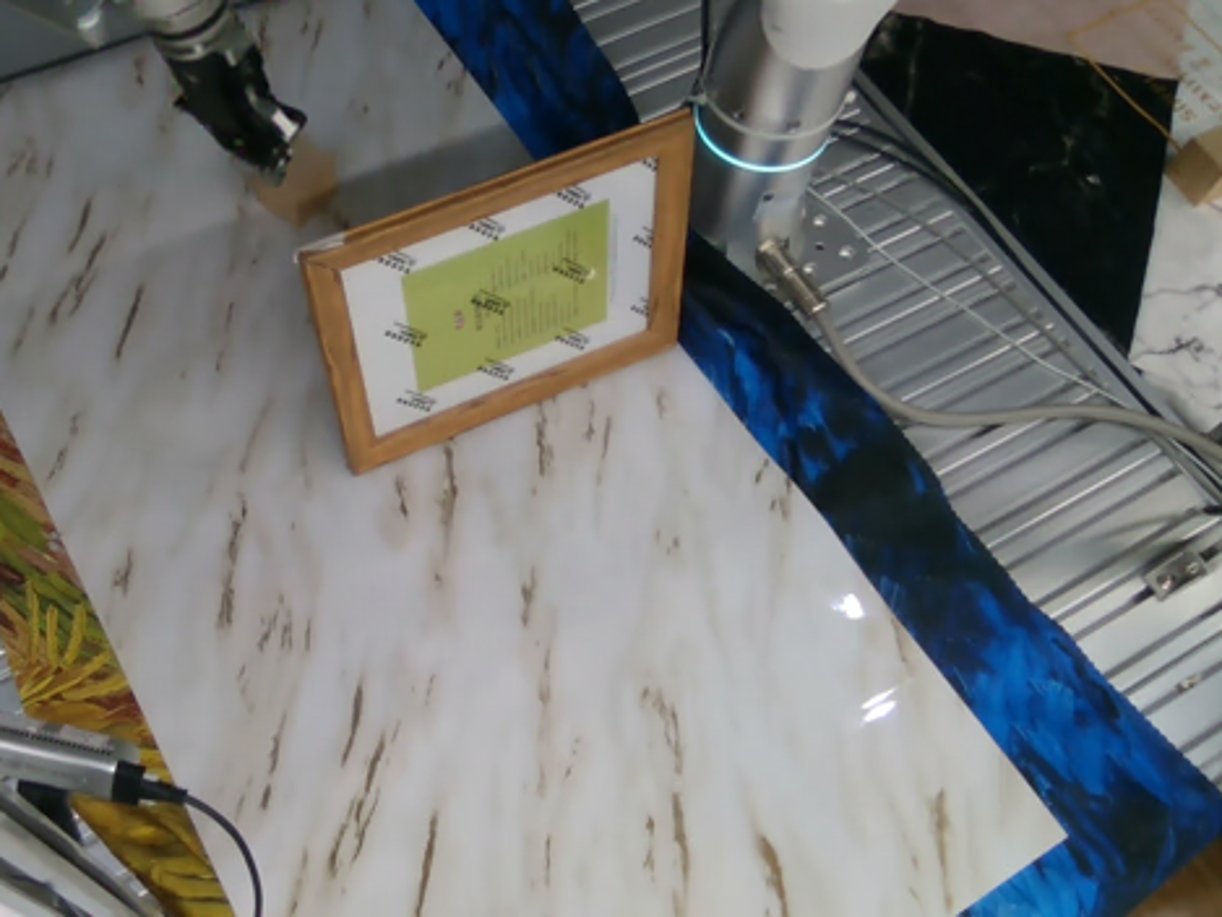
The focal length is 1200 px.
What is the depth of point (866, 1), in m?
0.906
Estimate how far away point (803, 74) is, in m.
0.975
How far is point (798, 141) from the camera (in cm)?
104.6
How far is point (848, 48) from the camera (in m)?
0.955
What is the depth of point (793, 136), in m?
1.039
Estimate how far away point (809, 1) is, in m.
0.902
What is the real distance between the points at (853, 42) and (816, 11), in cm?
5.7
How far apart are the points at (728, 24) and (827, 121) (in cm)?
12.4
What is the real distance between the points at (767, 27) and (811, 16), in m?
0.039
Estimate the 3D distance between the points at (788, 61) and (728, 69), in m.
0.062
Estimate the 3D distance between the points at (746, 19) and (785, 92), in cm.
6.9
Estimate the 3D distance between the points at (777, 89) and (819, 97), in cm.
3.8
